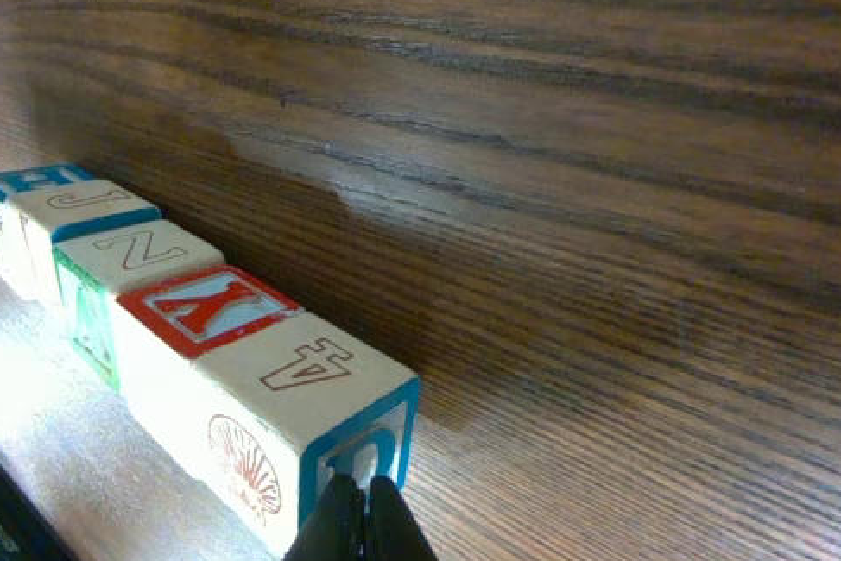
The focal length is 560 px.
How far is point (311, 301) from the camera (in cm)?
13.0
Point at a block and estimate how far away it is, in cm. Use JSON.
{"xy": [118, 261], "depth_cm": 12.7}
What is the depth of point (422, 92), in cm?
9.4
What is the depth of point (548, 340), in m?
0.09
